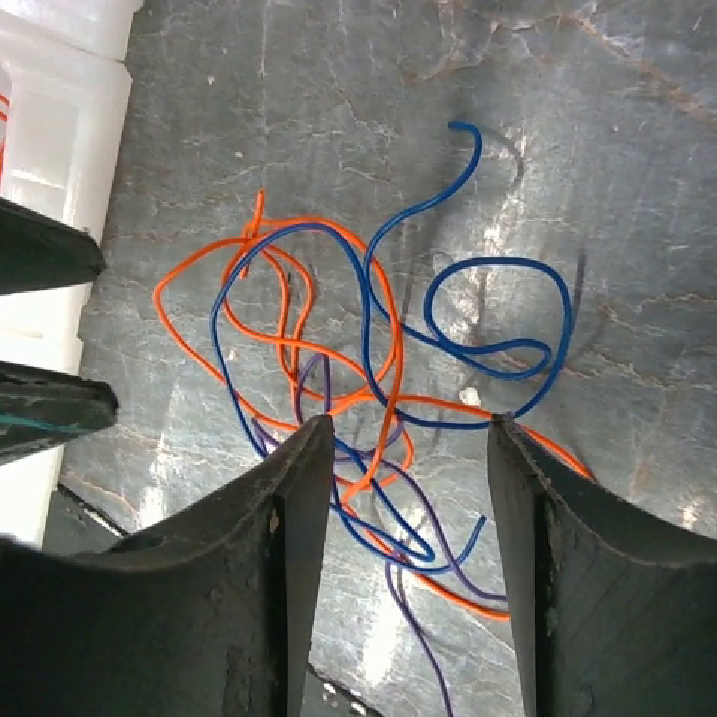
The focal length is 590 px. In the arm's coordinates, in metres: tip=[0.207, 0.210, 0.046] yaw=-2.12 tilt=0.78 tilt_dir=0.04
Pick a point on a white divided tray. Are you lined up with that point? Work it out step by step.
White divided tray: at (50, 53)
Going straight down, the gripper lands at: (464, 392)
Gap right in the image: about -0.110 m
Gap up in the image: about 0.099 m
Image right, in the arm's axes = (cos(yaw), sin(yaw)) = (cos(-2.12), sin(-2.12)) = (-0.522, -0.853)
Image up, in the arm's axes = (-sin(yaw), cos(yaw)) = (0.853, -0.522)
Move = gap right * image right + gap up * image up = -0.110 * (-0.522, -0.853) + 0.099 * (0.853, -0.522) = (0.142, 0.042) m
New position = tip + move = (0.207, 0.210) + (0.142, 0.042) = (0.349, 0.252) m
Distance to move = sqrt(0.142^2 + 0.042^2) = 0.148 m
Lined up (within 0.02 m)? 0.148 >= 0.02, so no
